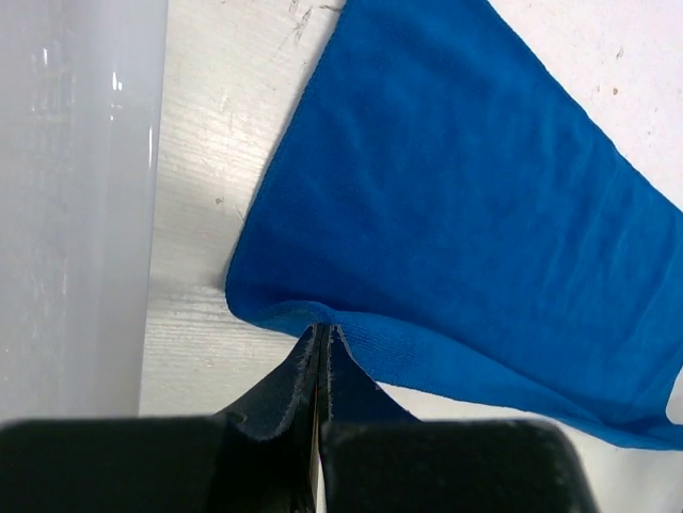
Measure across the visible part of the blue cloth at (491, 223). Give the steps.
Actual size ≈ 23.7 cm
Opposite edges: (446, 395), (536, 58)
Size in the image = sqrt((536 - 446)^2 + (395 - 58)^2) = 349 px
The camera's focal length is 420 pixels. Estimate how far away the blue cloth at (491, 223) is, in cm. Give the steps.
Depth = focal length * actual size / size in the image = 420 * 23.7 / 349 = 28.5 cm
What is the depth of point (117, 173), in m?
0.17
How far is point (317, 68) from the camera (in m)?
0.20
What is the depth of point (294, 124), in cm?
20.1
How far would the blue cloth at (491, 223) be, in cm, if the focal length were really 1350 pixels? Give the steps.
Depth = focal length * actual size / size in the image = 1350 * 23.7 / 349 = 91.7 cm
